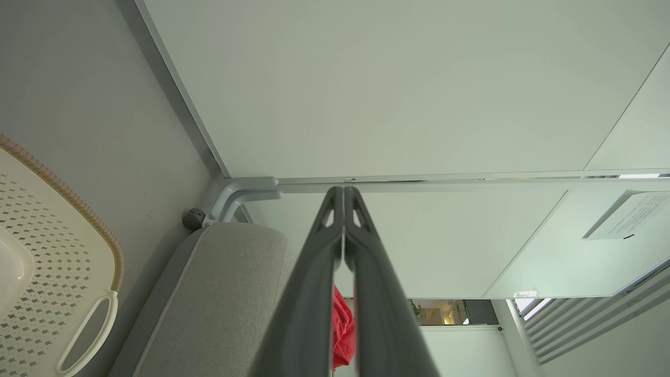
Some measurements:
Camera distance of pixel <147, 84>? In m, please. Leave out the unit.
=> 0.611
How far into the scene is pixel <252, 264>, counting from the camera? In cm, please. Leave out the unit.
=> 59.0
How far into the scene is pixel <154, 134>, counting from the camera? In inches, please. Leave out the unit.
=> 24.9
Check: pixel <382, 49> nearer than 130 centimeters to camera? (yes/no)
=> yes
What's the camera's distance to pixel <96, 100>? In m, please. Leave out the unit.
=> 0.483
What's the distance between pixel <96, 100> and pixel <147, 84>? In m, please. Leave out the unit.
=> 0.150
